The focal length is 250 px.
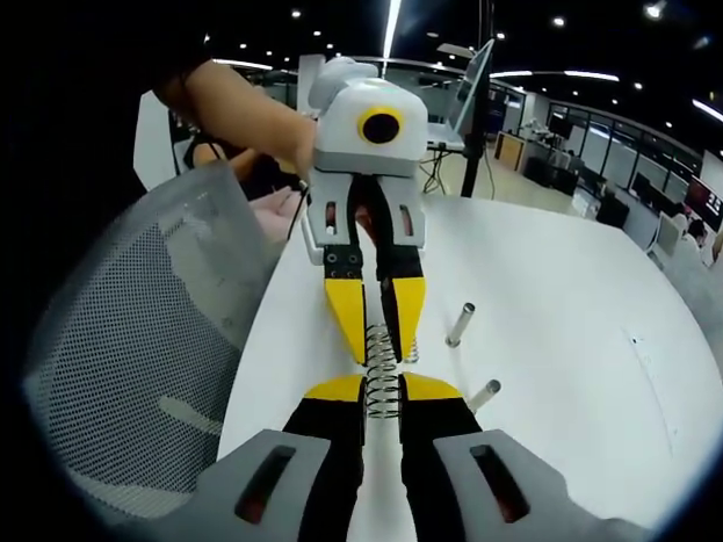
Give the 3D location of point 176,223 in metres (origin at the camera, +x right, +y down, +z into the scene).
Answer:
(-0.196, -0.049, 0.203)

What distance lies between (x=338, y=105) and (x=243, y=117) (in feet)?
0.56

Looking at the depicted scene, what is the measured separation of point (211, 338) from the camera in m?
0.22

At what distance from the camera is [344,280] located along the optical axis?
137 mm

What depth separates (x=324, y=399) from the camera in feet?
0.27

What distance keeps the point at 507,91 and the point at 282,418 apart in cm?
688.3

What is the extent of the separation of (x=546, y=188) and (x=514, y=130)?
1816mm

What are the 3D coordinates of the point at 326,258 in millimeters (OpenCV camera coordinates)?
(-20, -7, 140)

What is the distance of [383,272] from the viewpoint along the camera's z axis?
0.15 metres

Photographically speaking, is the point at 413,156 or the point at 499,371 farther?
the point at 499,371

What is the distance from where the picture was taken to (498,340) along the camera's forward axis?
0.25 metres

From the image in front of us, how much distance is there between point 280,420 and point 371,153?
221mm

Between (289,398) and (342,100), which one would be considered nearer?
(342,100)

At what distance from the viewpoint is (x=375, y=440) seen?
0.17 metres

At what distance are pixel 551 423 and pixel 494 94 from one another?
261.57 inches

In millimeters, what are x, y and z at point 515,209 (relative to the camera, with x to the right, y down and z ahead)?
(416, -167, 556)

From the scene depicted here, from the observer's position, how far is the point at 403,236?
0.504 feet

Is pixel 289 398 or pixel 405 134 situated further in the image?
pixel 289 398

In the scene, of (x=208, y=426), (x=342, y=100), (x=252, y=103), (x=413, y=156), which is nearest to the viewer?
(x=342, y=100)

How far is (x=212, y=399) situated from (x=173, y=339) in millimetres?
74

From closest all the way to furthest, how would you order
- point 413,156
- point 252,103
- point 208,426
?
point 413,156, point 208,426, point 252,103

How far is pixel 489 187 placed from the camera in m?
3.11

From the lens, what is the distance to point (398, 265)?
0.481ft
